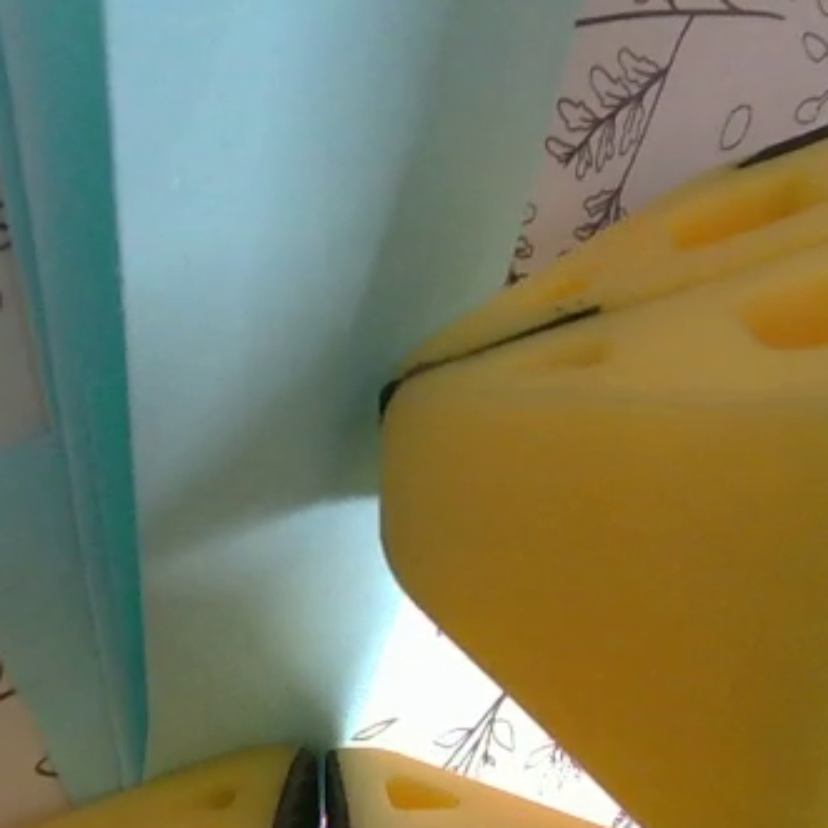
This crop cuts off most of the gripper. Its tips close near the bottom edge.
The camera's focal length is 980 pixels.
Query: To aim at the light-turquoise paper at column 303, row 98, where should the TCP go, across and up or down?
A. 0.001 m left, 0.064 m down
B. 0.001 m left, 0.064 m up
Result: B. 0.001 m left, 0.064 m up
